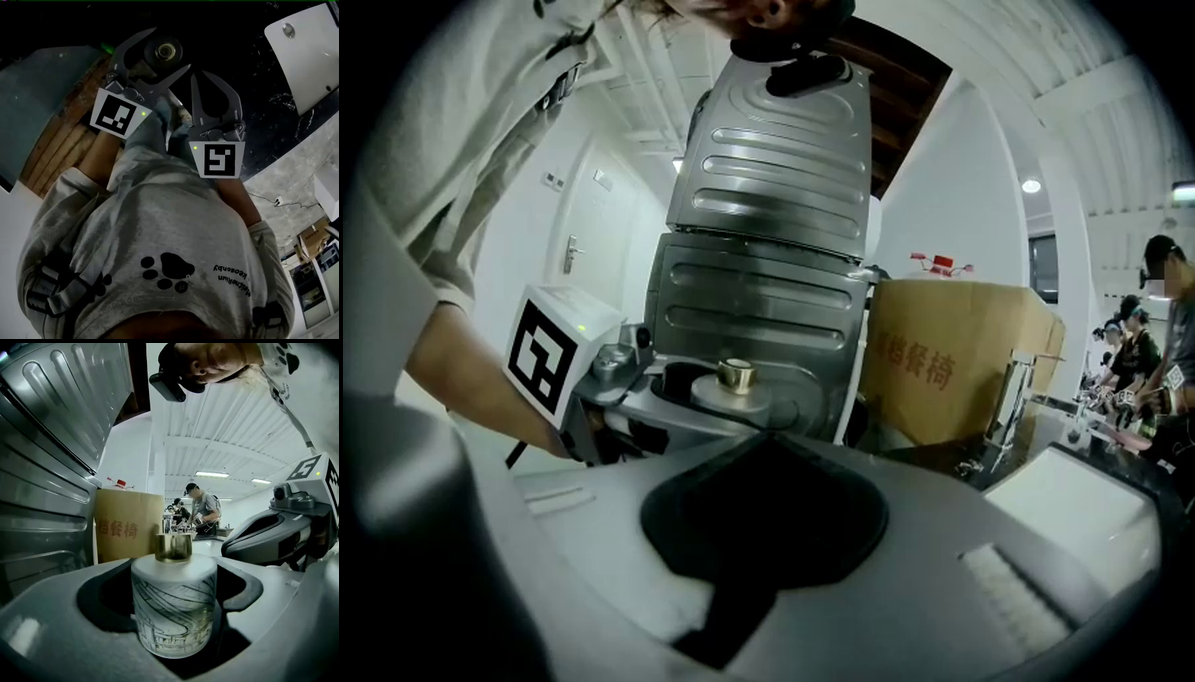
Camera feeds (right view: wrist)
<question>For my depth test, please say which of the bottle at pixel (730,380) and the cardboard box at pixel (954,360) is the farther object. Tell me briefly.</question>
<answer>The cardboard box is further.</answer>
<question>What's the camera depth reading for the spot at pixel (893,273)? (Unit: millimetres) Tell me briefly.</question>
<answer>Somewhere near 1305 mm.</answer>
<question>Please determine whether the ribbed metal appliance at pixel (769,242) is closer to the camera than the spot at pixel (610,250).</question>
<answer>yes</answer>
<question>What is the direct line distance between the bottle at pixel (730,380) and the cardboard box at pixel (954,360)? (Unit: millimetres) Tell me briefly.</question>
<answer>About 508 mm, straight-line.</answer>
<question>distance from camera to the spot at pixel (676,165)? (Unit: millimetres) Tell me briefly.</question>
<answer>It's about 1717 mm away.</answer>
